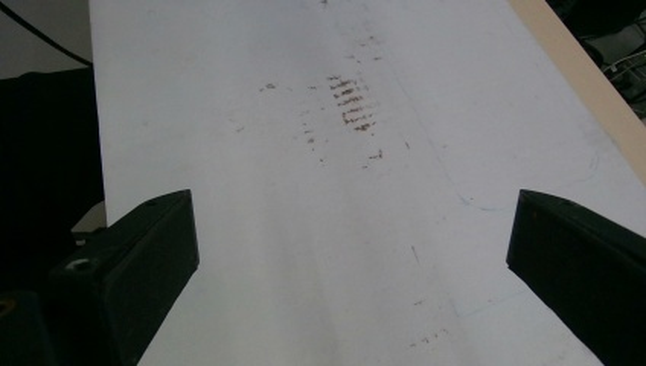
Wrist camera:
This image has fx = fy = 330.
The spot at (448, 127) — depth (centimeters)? Estimated at 34.2 cm.
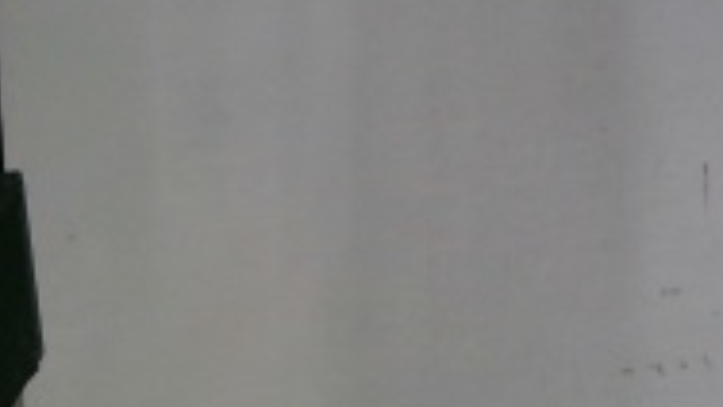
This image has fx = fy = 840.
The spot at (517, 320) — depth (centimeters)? Estimated at 29.4 cm.
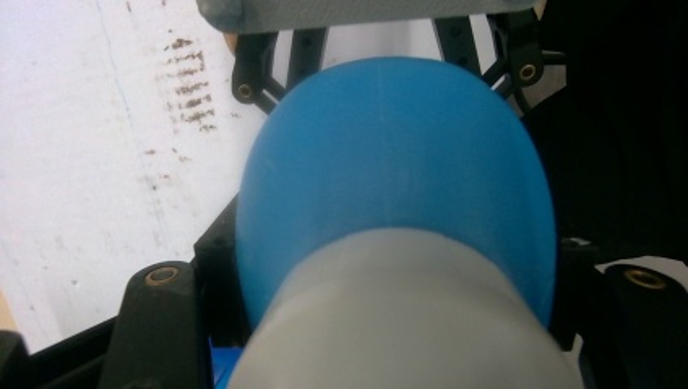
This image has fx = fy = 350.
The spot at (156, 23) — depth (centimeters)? Estimated at 27.0 cm.
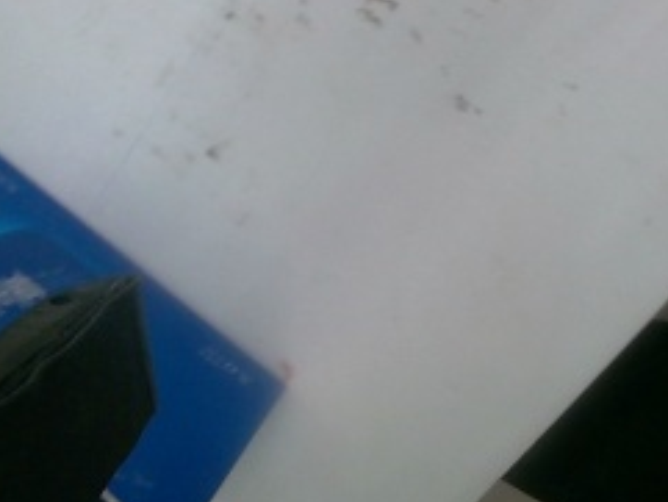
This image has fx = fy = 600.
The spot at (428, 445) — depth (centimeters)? Estimated at 36.4 cm.
